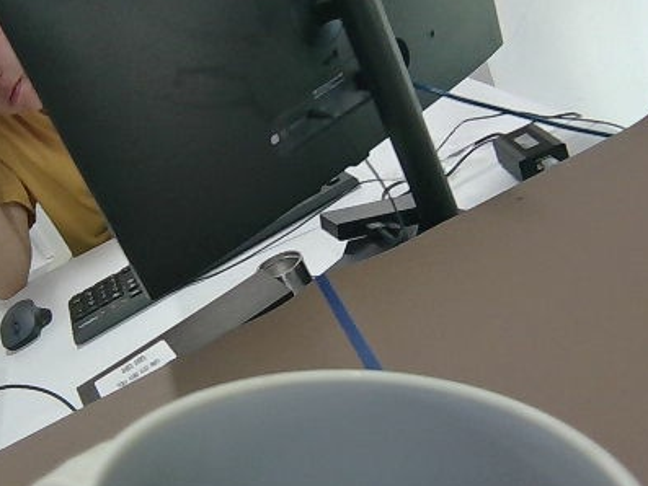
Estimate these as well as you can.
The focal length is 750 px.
1. As seen in the photo, which lies farther from the camera: the point at (576,385) or the point at (245,132)? Format: JSON
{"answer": "point at (245,132)"}
2. The point at (301,31) from the point at (186,209), distance (m)? Format: JSON
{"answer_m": 0.201}
3. Do you think the point at (431,31) or the point at (301,31) is closer to the camera? Format: JSON
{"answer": "point at (301,31)"}
4. how about the point at (165,191), is it farther than 1 m from the camera
Format: JSON
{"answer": false}
5. In the actual world, the point at (431,31) is how far from the point at (149,348) (m)? Format: JSON
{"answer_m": 0.453}
6. Find the depth of the point at (186,209). (Unit: m) Format: JSON
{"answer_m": 0.681}
